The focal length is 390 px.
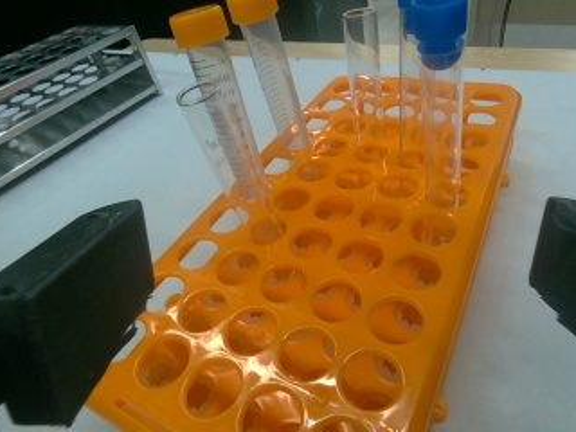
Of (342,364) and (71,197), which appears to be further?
(71,197)

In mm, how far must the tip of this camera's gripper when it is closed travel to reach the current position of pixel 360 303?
37

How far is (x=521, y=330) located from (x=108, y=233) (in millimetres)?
172

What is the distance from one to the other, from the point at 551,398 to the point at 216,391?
12.8 centimetres

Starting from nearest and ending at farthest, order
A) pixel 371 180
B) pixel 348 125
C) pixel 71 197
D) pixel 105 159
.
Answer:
pixel 371 180 < pixel 348 125 < pixel 71 197 < pixel 105 159

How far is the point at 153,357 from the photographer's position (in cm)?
14.2

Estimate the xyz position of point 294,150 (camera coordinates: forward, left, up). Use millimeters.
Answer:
(217, -4, 36)

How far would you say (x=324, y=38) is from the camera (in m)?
1.68

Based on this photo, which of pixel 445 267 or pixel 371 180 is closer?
pixel 445 267

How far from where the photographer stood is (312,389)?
0.12 meters

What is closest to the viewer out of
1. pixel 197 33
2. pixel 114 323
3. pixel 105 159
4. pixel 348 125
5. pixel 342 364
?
pixel 114 323

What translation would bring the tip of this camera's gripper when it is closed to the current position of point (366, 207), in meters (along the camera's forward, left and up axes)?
(0.060, -0.019, 0.010)

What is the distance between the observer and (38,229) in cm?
30.0

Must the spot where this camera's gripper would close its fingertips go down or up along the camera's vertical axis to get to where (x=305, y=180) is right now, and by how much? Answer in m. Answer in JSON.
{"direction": "up", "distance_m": 0.025}

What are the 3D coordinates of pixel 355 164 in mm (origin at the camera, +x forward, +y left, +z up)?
(197, -34, 26)

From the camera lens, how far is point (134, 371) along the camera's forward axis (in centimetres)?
13.6

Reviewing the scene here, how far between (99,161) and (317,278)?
0.28 metres

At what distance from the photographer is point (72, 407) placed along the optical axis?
0.222 ft

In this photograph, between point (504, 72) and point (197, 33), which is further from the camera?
point (504, 72)

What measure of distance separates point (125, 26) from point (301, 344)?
1.307ft

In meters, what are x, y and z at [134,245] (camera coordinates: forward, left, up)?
(0.084, 0.032, -0.006)

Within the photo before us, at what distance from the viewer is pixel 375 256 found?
156 millimetres

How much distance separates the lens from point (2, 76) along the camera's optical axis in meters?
0.35

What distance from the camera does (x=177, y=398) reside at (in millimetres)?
126

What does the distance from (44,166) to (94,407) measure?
307 millimetres

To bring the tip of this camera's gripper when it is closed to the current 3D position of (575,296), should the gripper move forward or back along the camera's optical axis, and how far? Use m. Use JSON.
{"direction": "back", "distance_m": 0.042}

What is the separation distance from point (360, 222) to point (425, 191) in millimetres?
32
